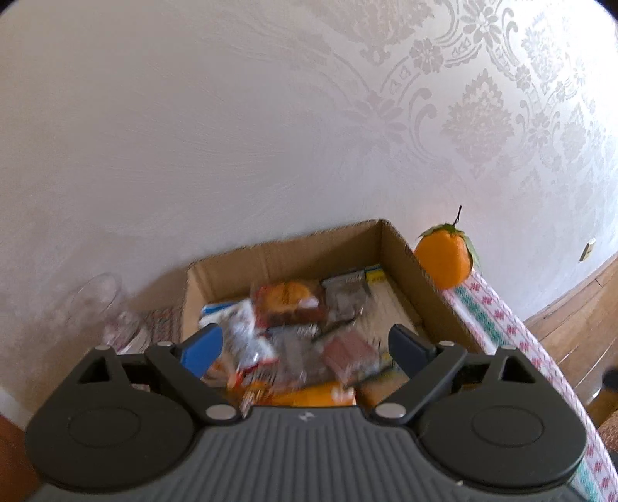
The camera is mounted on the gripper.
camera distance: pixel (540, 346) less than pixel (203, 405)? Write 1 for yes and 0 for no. 0
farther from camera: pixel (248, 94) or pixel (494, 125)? pixel (494, 125)
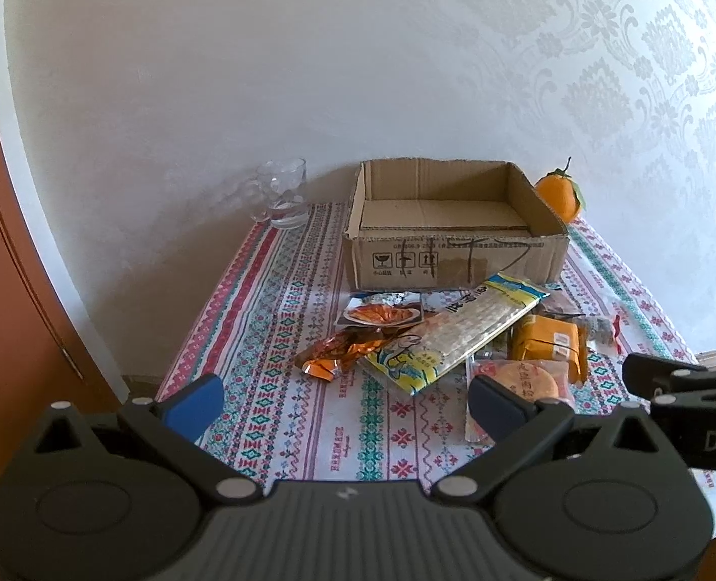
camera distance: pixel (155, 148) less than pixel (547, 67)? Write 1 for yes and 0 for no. 0
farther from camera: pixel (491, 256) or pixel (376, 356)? pixel (491, 256)
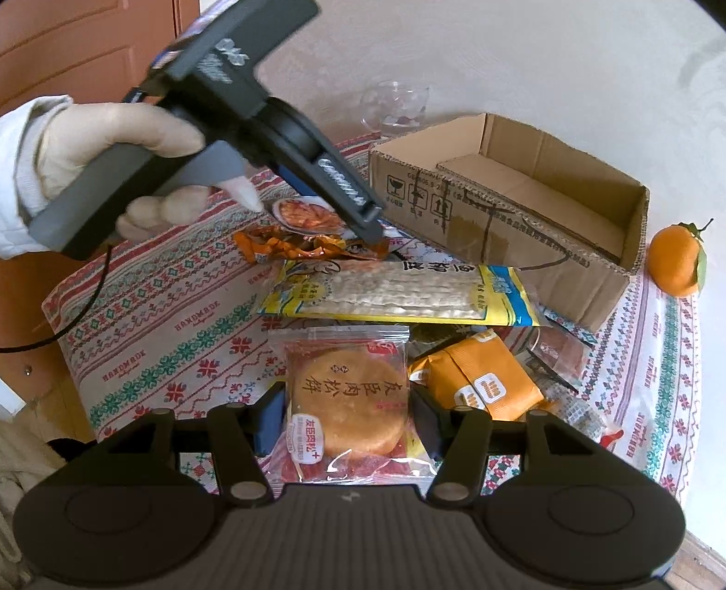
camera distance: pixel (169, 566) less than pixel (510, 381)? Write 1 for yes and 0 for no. 1
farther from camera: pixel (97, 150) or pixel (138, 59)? pixel (138, 59)
